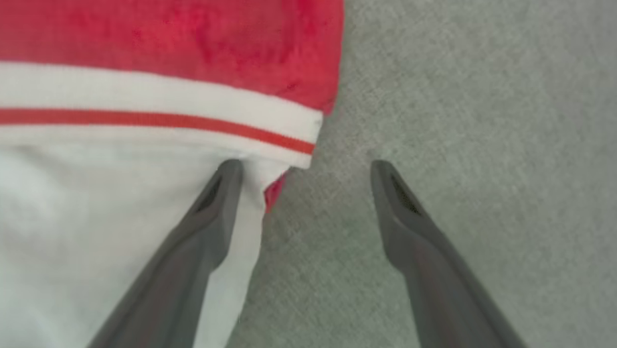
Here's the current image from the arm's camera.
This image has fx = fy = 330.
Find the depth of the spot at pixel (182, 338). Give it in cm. 6.7
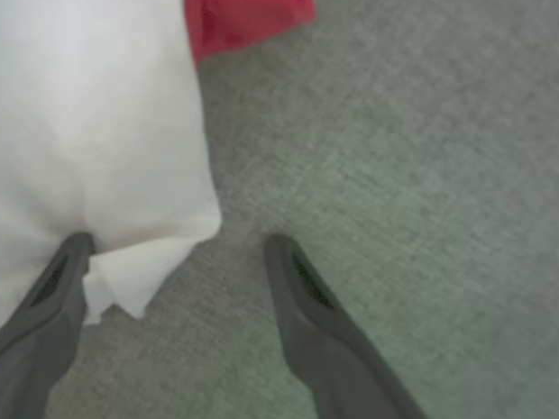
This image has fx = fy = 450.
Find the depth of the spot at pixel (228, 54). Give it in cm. 8.3
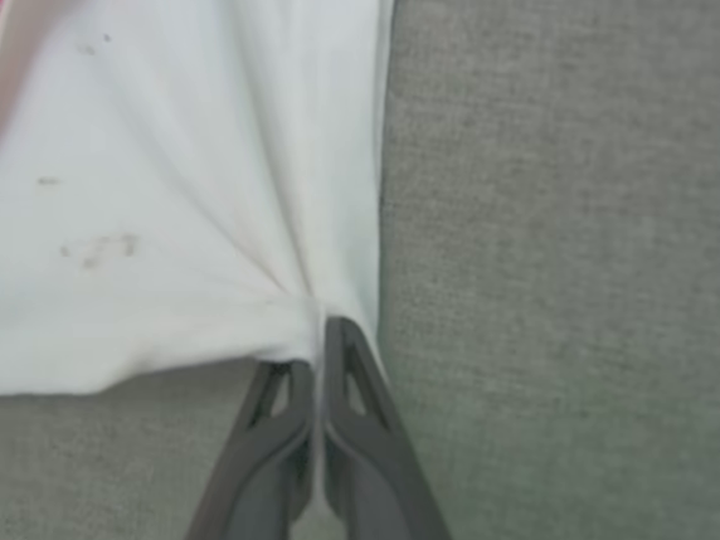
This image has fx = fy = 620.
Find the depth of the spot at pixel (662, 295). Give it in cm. 13.2
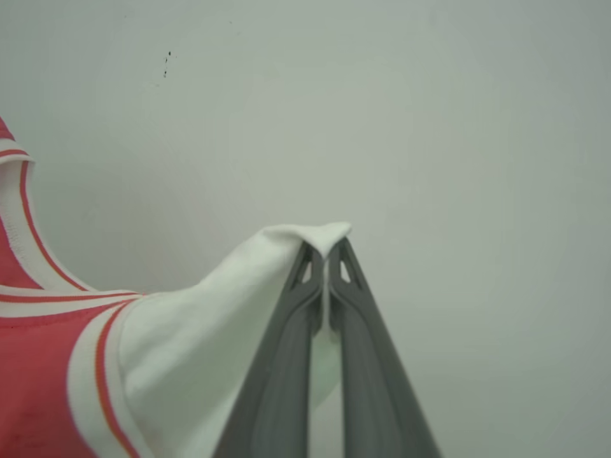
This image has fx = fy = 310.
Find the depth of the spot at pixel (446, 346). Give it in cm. 37.2
